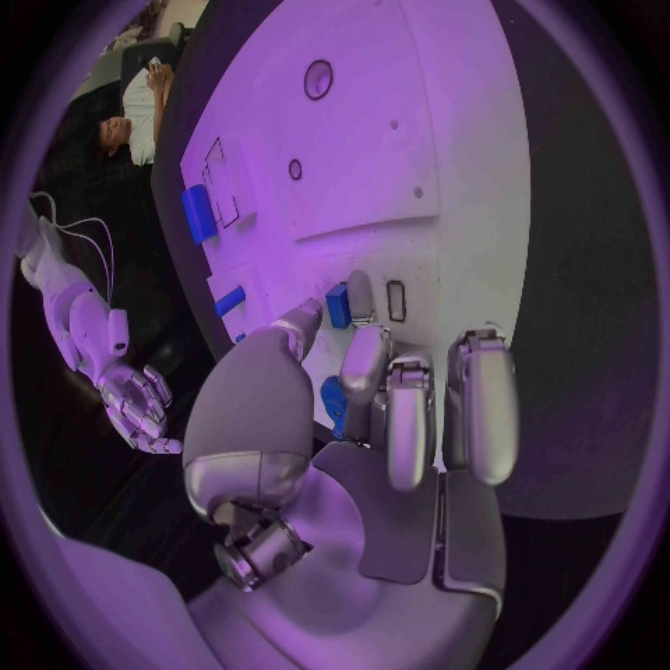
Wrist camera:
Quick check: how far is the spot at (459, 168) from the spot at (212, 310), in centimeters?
Approximately 40.7 cm.
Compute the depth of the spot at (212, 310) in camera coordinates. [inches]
Roughly 13.0 in.
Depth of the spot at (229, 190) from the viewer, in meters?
Roughly 0.137 m from the viewpoint.
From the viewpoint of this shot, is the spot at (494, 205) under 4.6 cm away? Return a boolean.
False
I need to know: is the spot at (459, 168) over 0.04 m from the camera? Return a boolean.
True
